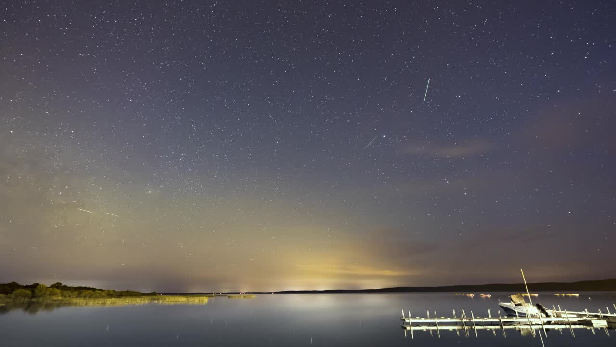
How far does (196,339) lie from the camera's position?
45906mm

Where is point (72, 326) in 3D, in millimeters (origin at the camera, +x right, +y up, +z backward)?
(-40081, -25915, -56469)

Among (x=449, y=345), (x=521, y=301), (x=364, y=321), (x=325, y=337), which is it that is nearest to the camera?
(x=449, y=345)

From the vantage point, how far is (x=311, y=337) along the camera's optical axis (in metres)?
48.8

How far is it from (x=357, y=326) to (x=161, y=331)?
34.0 metres

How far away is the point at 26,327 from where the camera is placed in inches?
2085

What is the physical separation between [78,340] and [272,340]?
83.0ft

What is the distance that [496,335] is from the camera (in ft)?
155

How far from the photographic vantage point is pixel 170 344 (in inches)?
1646

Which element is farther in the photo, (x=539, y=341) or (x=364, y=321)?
(x=364, y=321)

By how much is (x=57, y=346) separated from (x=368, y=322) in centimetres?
5251

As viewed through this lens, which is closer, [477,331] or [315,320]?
[477,331]

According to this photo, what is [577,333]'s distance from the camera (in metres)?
49.0

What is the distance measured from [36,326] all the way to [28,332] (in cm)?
736

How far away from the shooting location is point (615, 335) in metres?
45.1

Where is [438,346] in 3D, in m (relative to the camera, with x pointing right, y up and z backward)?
(16.09, -21.33, -41.03)

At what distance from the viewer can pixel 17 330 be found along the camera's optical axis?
4962 cm

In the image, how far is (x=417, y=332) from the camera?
5231 centimetres

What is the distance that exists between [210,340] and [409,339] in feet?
90.4

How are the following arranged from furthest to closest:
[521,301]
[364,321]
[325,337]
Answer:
[364,321], [521,301], [325,337]

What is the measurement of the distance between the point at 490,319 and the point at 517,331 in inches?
449

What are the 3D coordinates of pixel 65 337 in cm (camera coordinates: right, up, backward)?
(-3336, -2249, -4569)

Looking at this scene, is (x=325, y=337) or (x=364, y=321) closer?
(x=325, y=337)
